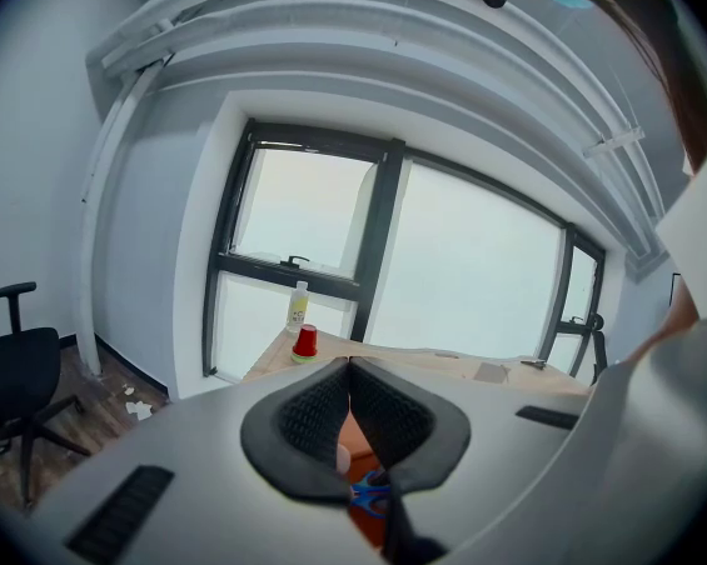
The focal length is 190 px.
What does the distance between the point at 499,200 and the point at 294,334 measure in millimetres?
1483

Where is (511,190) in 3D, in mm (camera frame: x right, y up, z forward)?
(1090, 606, 1005)

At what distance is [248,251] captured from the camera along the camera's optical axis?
1034mm

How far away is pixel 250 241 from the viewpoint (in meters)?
1.03

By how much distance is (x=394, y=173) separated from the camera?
93.4cm

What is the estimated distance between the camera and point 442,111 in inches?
25.92

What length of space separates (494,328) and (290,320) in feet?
4.39

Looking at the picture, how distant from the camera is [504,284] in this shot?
3.718 feet

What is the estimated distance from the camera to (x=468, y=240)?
1078 millimetres

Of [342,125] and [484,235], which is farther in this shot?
[484,235]

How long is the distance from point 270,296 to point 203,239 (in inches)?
19.60

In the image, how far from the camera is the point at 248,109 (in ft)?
2.39

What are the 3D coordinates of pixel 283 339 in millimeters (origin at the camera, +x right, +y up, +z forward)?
(-235, -196, 606)

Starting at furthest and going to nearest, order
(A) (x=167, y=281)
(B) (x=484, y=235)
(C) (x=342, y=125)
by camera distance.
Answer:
(B) (x=484, y=235) → (C) (x=342, y=125) → (A) (x=167, y=281)

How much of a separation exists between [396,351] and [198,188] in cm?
115.8

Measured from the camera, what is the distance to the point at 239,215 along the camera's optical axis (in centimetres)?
98.1

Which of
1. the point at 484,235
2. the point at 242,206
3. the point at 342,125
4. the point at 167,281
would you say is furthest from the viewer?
the point at 484,235

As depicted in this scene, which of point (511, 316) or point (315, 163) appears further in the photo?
point (511, 316)

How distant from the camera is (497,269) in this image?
3.659 ft

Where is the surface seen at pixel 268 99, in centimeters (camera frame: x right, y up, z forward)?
(-42.2, 92.9, 65.6)

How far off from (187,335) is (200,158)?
3.028 ft

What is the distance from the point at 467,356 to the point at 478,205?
36.39 inches

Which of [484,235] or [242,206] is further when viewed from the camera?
[484,235]
